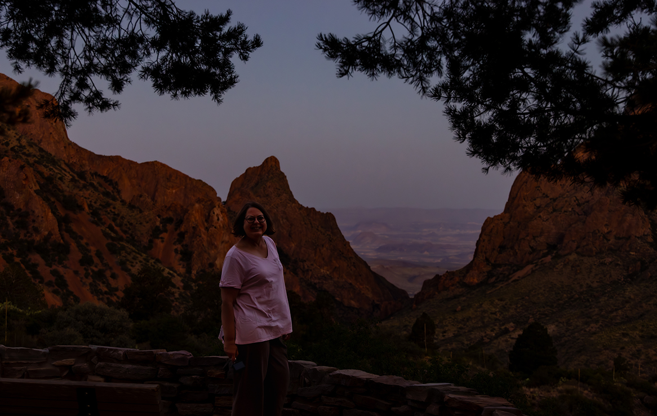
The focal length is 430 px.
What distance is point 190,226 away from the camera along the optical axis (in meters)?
57.0

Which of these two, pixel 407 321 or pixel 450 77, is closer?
pixel 450 77

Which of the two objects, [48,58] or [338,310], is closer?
[48,58]

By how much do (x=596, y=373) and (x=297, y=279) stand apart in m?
58.8

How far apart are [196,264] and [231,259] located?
5276cm

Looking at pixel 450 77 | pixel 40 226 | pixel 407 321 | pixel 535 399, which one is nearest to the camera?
pixel 450 77

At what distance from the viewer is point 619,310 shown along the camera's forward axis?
96.3 ft

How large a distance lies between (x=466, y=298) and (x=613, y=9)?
155ft

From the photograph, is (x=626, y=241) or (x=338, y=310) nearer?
(x=626, y=241)

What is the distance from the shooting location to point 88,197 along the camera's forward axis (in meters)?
46.3

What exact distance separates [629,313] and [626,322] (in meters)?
1.80

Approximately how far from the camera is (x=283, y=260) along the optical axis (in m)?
74.3

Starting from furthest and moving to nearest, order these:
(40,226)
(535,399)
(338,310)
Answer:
(338,310) > (40,226) > (535,399)

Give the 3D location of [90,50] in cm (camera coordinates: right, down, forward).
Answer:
(-272, -180, 493)

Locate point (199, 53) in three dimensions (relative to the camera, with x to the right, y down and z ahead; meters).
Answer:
(-1.45, -1.73, 4.81)

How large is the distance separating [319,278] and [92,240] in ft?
139

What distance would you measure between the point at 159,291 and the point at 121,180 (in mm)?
49290

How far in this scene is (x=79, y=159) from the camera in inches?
2323

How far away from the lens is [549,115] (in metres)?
4.39

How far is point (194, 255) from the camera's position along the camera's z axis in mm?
53438

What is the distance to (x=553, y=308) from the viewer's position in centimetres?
3722

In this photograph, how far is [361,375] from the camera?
3.88 metres

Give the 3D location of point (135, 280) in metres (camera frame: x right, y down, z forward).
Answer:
(-11.53, 4.33, 25.73)
